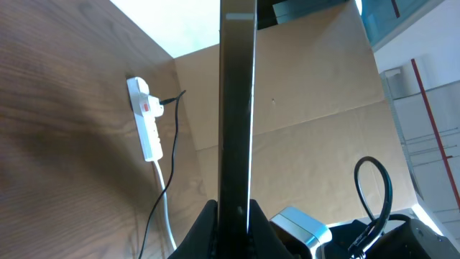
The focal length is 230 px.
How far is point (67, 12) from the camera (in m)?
0.41
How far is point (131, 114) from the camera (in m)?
0.54
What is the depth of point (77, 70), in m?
0.40
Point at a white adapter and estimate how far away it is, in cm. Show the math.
Position in the image: (147, 108)
Edge pixels: (140, 78), (160, 158)
Apparent size = sqrt((160 - 140)^2 + (158 - 78)^2) = 82 px
Physical size: about 20.3 cm
Distance from the camera = focal length * physical size / apparent size = 230 * 20.3 / 82 = 56.9 cm
